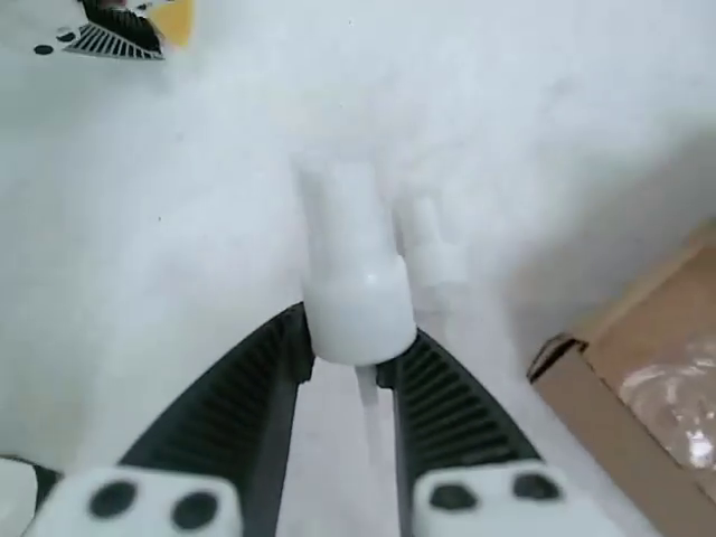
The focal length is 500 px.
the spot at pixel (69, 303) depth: 20.0 cm
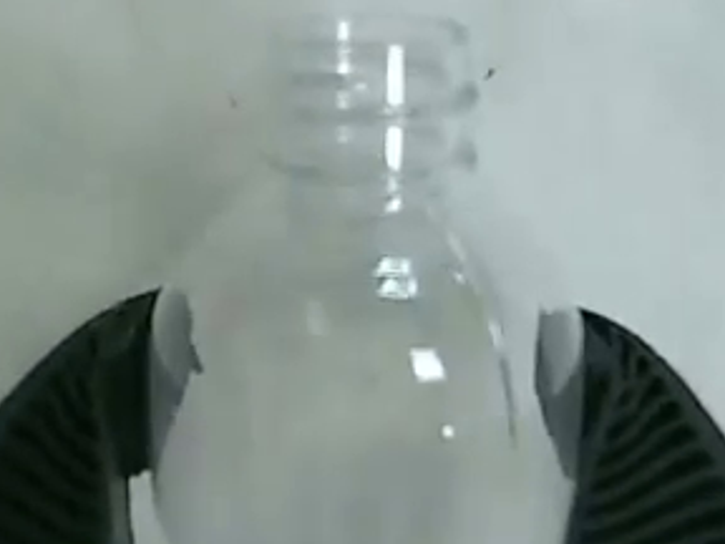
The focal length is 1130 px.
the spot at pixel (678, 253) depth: 14.1 cm
